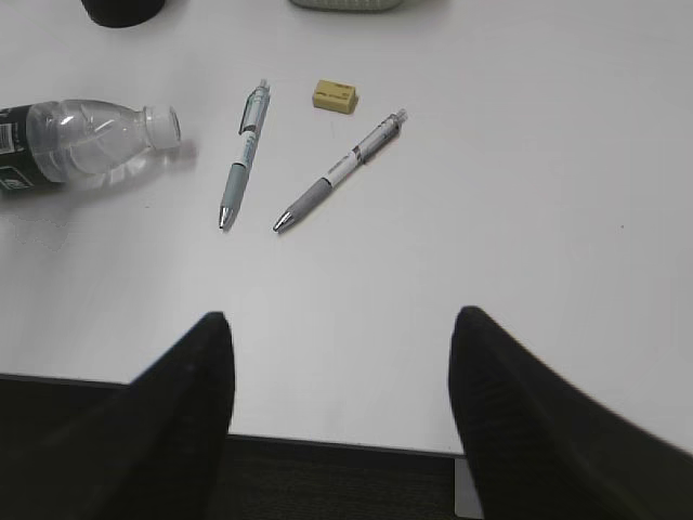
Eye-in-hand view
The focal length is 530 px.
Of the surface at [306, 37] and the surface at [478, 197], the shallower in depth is the surface at [478, 197].
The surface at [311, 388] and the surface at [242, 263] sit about 10.1 cm from each other.
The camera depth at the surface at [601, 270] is 35.5 cm.
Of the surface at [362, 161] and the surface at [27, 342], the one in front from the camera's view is the surface at [27, 342].
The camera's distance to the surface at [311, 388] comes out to 32.4 cm.
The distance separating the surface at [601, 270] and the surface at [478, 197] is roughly 9.5 cm.
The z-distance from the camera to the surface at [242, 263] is 37.0 cm.
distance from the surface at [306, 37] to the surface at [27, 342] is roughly 33.2 cm
